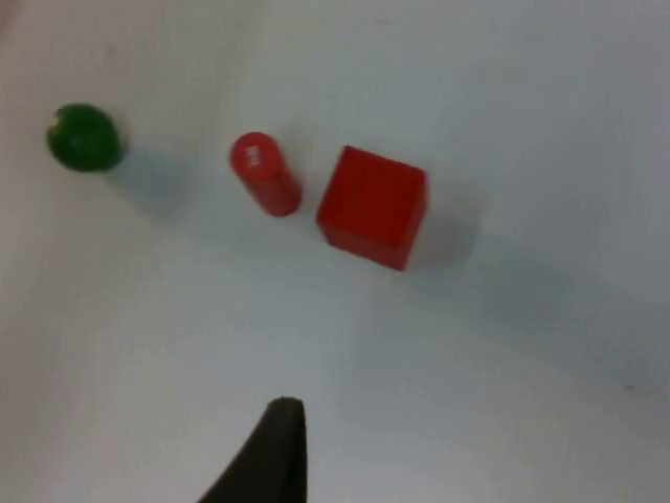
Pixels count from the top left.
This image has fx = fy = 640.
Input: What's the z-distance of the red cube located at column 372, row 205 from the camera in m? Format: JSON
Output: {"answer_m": 0.337}
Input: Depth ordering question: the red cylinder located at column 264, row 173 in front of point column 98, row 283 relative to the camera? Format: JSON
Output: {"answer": true}
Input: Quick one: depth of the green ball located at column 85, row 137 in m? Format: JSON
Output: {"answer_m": 0.378}
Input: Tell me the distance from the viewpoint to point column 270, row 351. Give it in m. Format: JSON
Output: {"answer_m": 0.373}
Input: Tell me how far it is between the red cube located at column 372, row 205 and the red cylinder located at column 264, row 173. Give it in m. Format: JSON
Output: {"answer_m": 0.060}
